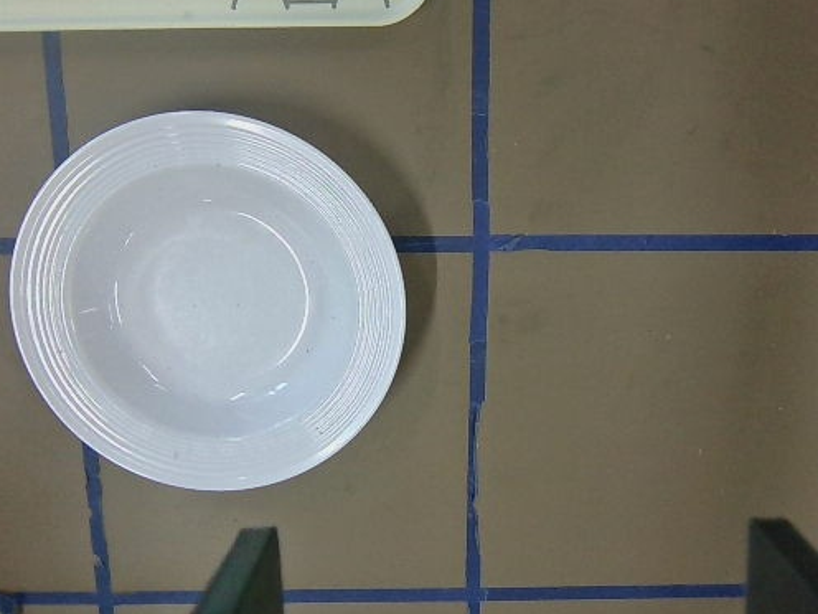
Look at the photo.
### Can you tell whether the round plate is broader than 100 mm?
Yes

